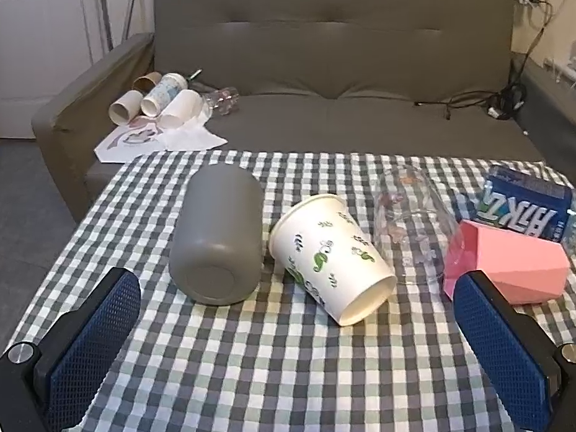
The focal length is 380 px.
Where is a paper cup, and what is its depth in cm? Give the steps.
Location: (318, 241)
Edge pixels: (300, 282), (365, 236)
Span in pixels = √((365 − 300)² + (282 − 236)²) = 80 px
Real span ≈ 5.7 cm
Depth = focal length × real span ÷ span in pixels = 380 × 5.7 ÷ 80 = 27.1 cm
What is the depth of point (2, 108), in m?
1.474
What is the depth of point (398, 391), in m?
0.216
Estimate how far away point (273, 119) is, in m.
1.009
